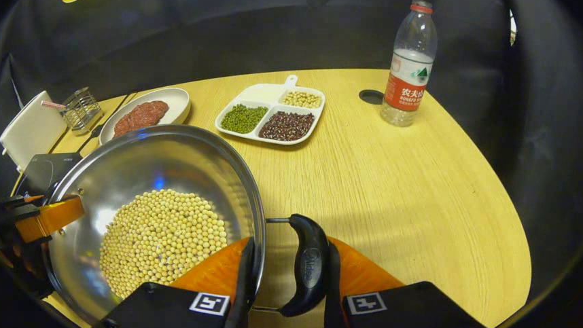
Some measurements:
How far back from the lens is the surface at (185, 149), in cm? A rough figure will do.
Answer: 21 cm.
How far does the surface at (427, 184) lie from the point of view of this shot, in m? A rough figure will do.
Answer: 0.24 m.
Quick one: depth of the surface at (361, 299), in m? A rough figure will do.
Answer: 0.07 m.
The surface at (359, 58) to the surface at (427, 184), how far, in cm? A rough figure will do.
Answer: 40 cm.
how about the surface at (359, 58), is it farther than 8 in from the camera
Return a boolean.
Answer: True
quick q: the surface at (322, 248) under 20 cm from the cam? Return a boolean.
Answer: True
